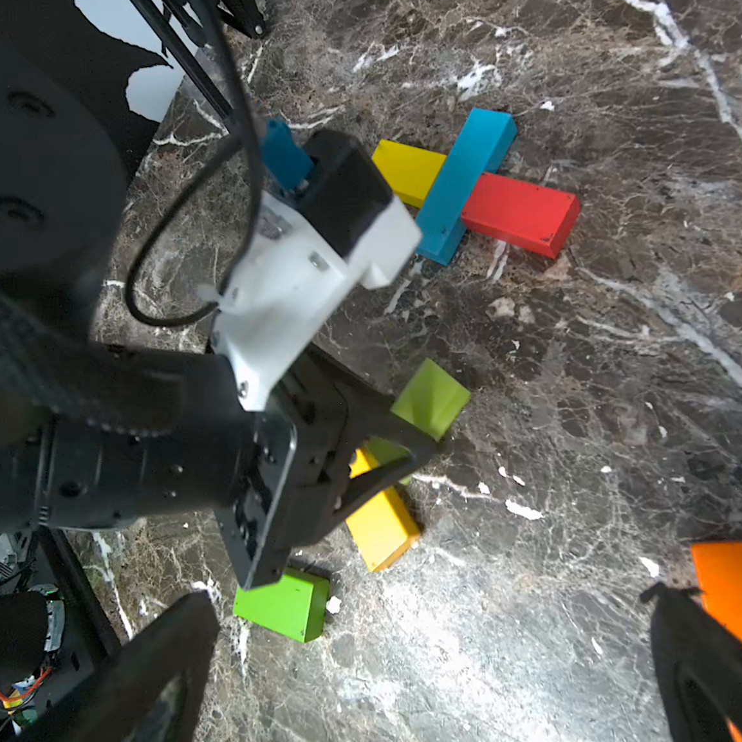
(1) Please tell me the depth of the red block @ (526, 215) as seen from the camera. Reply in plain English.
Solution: The picture puts the red block @ (526, 215) at a depth of 23.7 cm.
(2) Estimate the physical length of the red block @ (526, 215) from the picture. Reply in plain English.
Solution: Measured along its longest side, the red block @ (526, 215) is about 6.1 cm.
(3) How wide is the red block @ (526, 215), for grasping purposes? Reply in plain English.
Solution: The red block @ (526, 215) is roughly 3.3 cm across.
